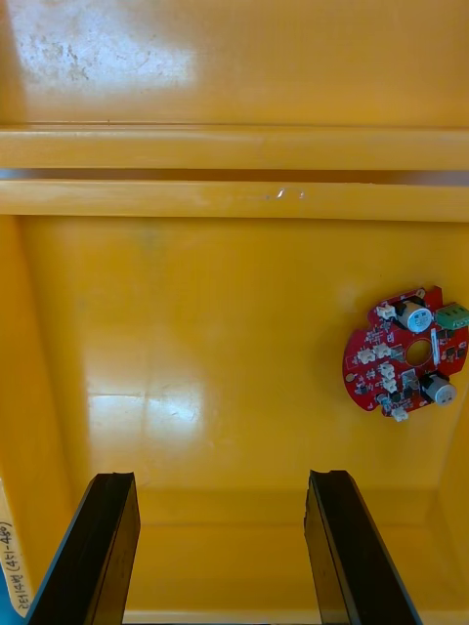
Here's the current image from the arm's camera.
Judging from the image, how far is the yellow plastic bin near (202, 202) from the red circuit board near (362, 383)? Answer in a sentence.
The actual distance between the yellow plastic bin near (202, 202) and the red circuit board near (362, 383) is close to 6.6 in.
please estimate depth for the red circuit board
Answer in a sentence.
The distance from the camera to the red circuit board is 10.1 in.
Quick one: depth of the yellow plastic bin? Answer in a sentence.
The depth of the yellow plastic bin is 6.4 in.
